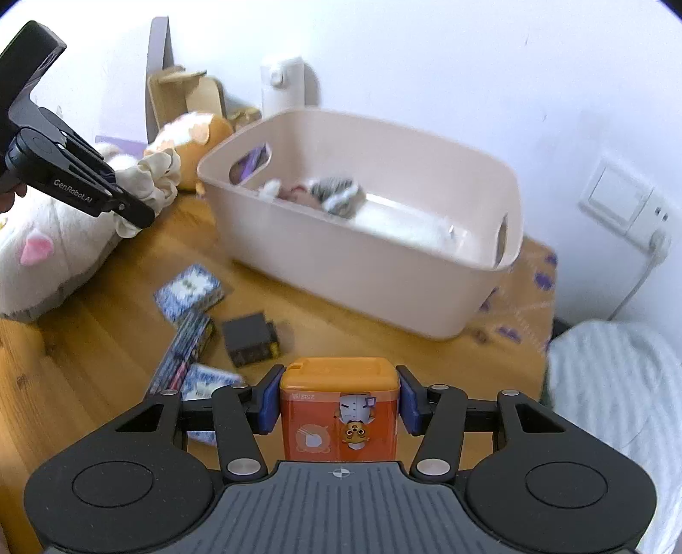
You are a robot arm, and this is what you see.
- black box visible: yes
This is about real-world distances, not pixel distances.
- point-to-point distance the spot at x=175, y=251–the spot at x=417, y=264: 295 mm
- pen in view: no
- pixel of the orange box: x=339, y=410
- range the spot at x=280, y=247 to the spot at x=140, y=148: 566 mm
